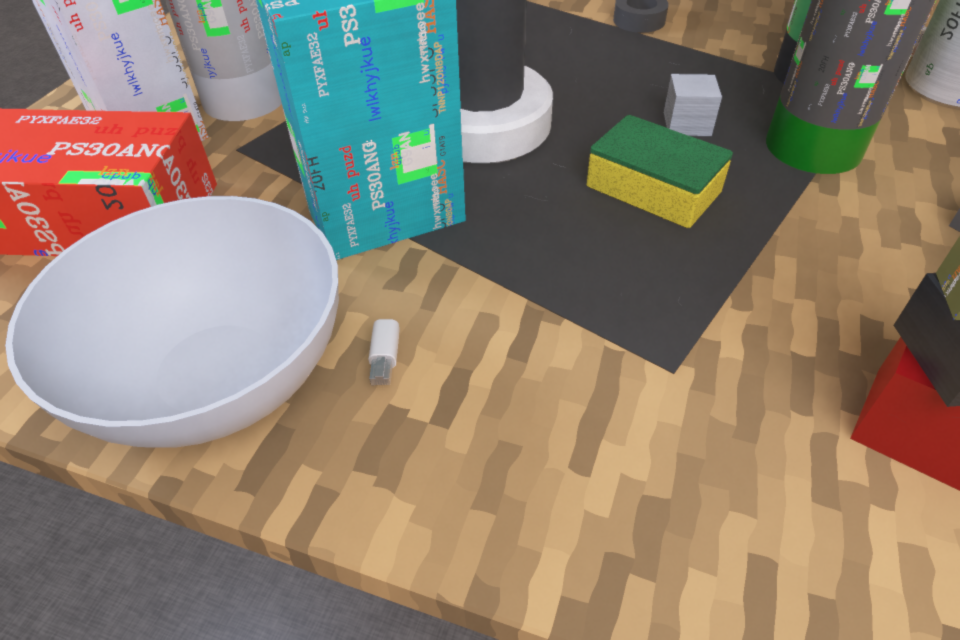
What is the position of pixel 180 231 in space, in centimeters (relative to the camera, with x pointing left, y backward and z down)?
(19.0, -43.4, -5.6)

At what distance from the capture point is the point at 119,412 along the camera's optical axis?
38.3 cm

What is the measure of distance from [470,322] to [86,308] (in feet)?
0.76

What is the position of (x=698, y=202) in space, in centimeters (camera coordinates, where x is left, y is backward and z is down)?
(-15.4, -48.4, -8.3)

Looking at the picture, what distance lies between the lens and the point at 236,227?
17.21 inches

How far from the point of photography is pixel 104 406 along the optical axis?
1.248 ft

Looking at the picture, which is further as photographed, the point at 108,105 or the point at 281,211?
the point at 108,105

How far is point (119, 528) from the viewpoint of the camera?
1361 mm

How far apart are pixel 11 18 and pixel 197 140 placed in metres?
3.27

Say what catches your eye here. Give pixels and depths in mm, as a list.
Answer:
- bowl (177,321): 438 mm
- sponge (658,169): 488 mm

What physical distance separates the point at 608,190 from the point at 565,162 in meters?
0.06

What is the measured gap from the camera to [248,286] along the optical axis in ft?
1.47

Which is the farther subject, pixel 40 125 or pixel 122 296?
pixel 40 125

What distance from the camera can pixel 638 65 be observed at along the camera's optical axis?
665mm

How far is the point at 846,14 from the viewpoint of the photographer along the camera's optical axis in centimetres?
46.0

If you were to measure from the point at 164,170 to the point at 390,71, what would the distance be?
180 mm

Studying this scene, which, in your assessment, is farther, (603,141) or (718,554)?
(603,141)

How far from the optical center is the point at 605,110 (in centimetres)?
61.1
